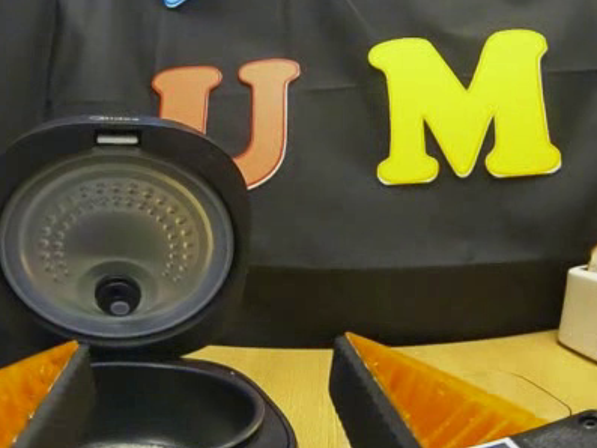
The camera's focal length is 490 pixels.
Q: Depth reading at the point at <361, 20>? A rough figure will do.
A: around 31 inches
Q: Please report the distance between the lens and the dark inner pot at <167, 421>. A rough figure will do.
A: around 15 inches
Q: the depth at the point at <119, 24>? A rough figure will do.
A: around 36 inches
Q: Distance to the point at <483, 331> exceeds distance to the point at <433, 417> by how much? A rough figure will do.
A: around 27 inches
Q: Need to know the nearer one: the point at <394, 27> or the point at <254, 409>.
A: the point at <254, 409>
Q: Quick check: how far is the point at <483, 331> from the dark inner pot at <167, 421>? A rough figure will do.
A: around 24 inches
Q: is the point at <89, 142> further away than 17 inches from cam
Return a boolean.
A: false
